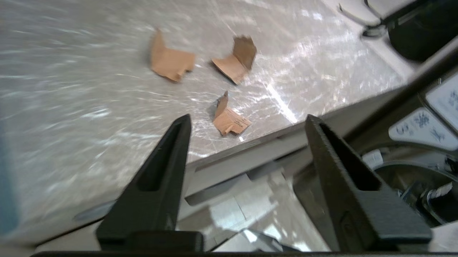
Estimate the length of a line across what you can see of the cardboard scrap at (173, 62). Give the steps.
Physical size ~ 8.9 cm
Opposite edges: (151, 46), (186, 71)
Apparent size = sqrt((186 - 151)**2 + (71 - 46)**2) = 43 px
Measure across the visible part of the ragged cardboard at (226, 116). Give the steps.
Physical size ~ 7.3 cm
Opposite edges: (217, 104), (239, 133)
Apparent size = sqrt((239 - 217)**2 + (133 - 104)**2) = 36 px
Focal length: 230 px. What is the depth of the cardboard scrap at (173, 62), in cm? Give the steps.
Distance = focal length * physical size / apparent size = 230 * 8.9 / 43 = 47.6 cm
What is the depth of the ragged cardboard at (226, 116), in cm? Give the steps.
Distance = focal length * physical size / apparent size = 230 * 7.3 / 36 = 46.6 cm
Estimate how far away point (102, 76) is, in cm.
45.5
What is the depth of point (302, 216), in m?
1.357
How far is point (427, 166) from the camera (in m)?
0.798
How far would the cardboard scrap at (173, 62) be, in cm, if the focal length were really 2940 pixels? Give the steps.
Distance = focal length * physical size / apparent size = 2940 * 8.9 / 43 = 608.5 cm
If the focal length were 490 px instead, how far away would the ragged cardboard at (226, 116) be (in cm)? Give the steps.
Distance = focal length * physical size / apparent size = 490 * 7.3 / 36 = 99.4 cm
